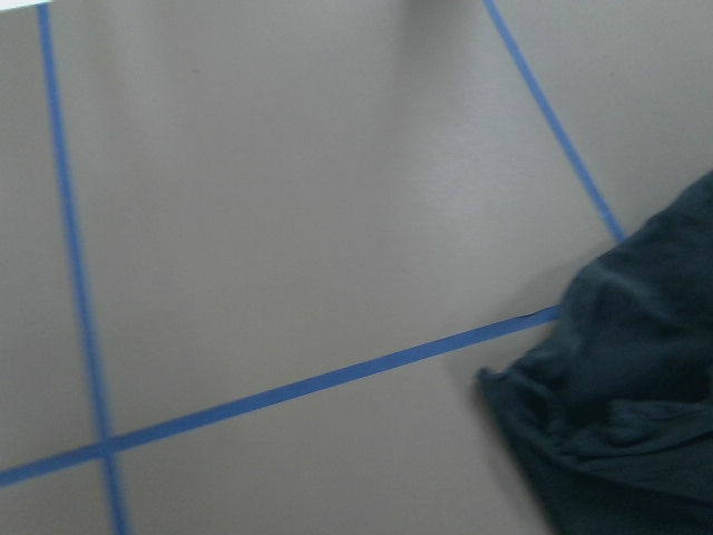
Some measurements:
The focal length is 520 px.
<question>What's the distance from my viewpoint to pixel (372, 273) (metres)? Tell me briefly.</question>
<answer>0.402m, roughly.</answer>
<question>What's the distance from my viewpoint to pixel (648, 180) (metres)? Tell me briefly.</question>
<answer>0.415m, roughly.</answer>
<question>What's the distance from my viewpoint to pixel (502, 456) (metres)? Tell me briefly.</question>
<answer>0.355m, roughly.</answer>
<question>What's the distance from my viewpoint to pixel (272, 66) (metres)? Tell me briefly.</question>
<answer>0.470m, roughly.</answer>
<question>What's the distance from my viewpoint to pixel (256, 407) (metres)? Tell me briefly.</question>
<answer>0.375m, roughly.</answer>
